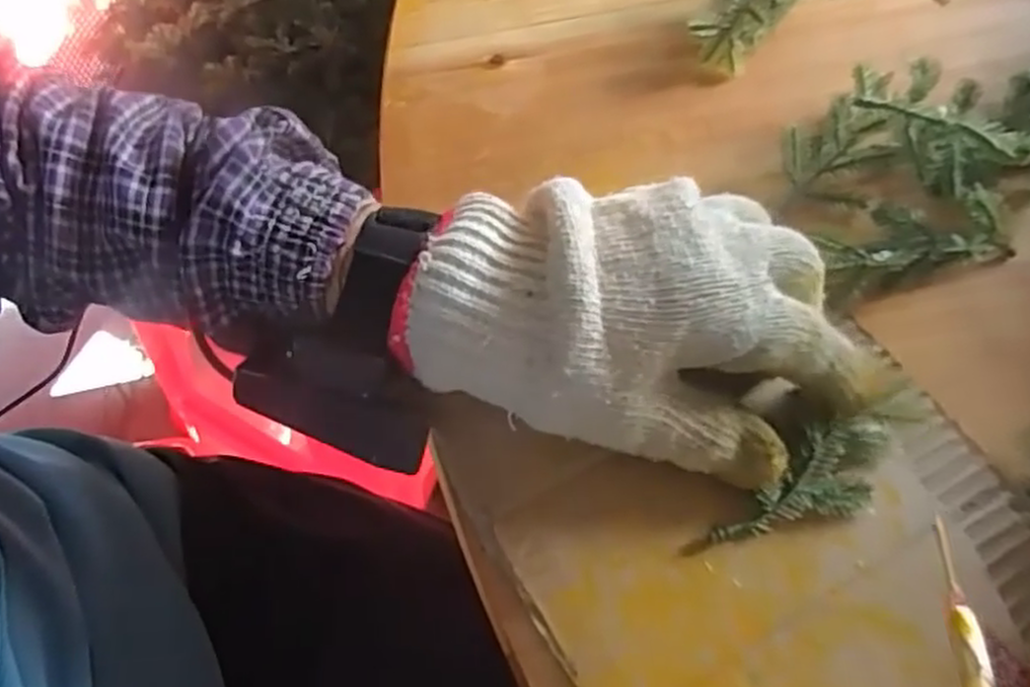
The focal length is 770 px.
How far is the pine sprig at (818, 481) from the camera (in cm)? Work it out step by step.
Opposite edges: (684, 554), (917, 395)
Physical size ~ 9.8 cm
Apparent size = sqrt((917 - 684)**2 + (554 - 395)**2) = 282 px
Depth = focal length * physical size / apparent size = 770 * 9.8 / 282 = 26.8 cm
